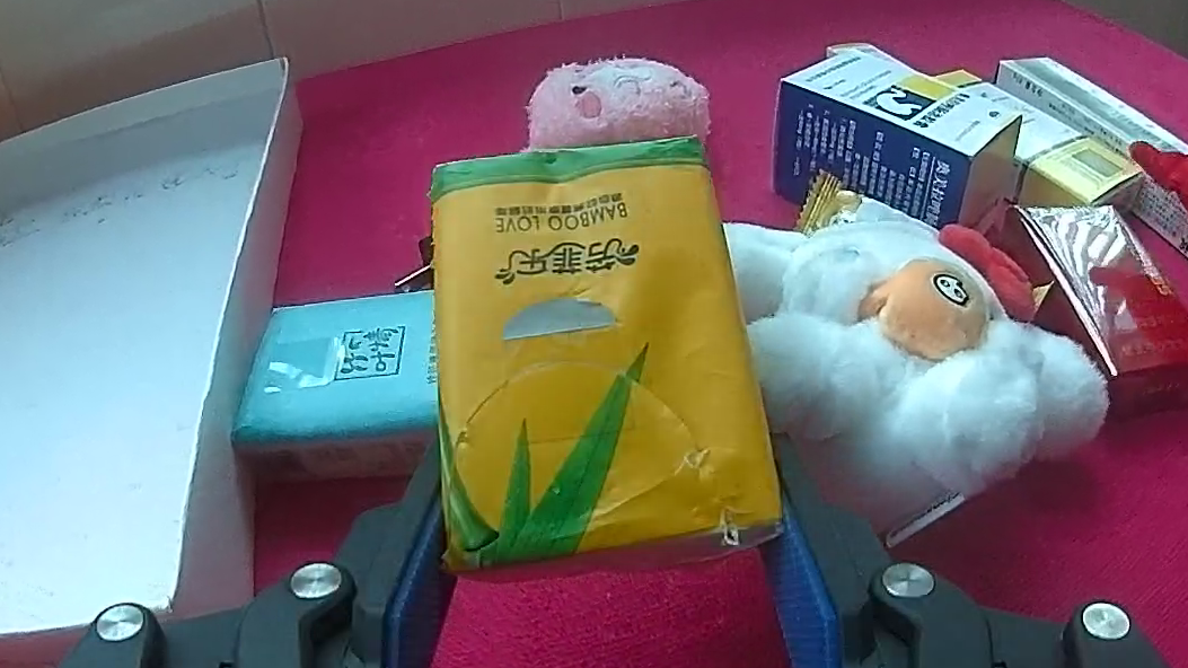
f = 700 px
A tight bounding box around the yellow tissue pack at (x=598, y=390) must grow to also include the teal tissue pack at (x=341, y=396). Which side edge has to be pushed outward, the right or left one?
left
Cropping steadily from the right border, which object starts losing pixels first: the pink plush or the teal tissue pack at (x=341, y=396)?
the pink plush
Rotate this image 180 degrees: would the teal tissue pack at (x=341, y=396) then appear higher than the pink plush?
yes
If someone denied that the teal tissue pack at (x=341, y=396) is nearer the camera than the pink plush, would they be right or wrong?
wrong
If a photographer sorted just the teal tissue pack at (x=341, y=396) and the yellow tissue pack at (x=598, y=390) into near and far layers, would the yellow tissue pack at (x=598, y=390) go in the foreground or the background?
the foreground
